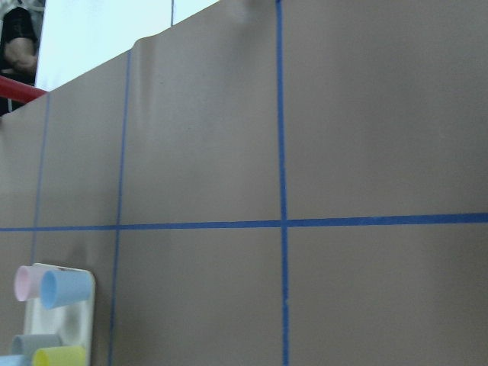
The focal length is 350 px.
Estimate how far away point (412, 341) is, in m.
0.369
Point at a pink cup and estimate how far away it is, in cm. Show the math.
Location: (29, 274)
Endpoints: (32, 297), (33, 266)
Span in pixels = sqrt((33 - 32)^2 + (297 - 266)^2) = 31 px
Actual span: about 6.6 cm
Distance = focal length * actual span / span in pixels = 350 * 6.6 / 31 = 74.5 cm
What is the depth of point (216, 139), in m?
0.586
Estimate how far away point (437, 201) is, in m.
0.373
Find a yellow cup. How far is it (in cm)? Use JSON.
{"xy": [66, 354], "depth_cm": 68.9}
